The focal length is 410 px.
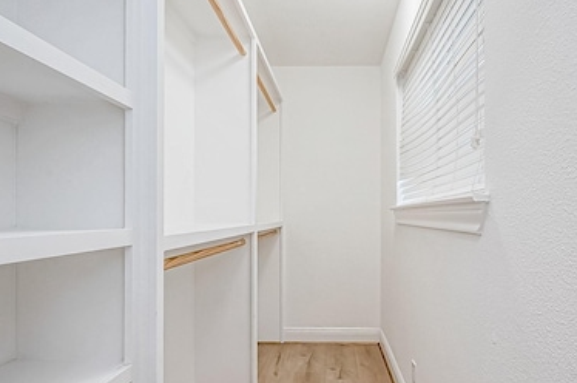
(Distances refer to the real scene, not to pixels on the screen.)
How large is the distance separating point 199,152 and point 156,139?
1153 mm

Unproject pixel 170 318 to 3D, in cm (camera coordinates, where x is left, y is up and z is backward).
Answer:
(51, -57, -185)

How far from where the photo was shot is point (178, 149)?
6.32 feet

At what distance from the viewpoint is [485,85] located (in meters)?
1.04

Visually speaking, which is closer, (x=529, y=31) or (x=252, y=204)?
(x=529, y=31)

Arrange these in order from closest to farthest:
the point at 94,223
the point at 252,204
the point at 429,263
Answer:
the point at 94,223
the point at 429,263
the point at 252,204

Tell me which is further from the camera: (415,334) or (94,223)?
(415,334)

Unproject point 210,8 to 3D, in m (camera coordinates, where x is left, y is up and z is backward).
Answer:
(0.30, 0.72, -1.68)

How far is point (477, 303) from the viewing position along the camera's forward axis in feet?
3.33

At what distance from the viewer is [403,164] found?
242 centimetres

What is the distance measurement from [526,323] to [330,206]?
2.61 m

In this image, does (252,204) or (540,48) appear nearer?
(540,48)

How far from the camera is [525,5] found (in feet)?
2.60

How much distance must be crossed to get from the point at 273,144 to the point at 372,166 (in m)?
0.83

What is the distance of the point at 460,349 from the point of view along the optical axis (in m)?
1.15

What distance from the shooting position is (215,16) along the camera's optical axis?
5.75ft

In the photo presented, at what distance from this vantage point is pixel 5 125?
0.91 metres

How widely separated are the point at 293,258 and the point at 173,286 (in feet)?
5.17

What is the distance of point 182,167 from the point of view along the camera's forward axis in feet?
6.50

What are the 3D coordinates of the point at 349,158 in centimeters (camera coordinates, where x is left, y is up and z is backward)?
(-52, 27, -336)

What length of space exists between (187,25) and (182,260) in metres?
1.22

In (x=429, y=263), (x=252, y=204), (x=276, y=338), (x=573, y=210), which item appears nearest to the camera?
(x=573, y=210)

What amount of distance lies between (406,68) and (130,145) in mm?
1883
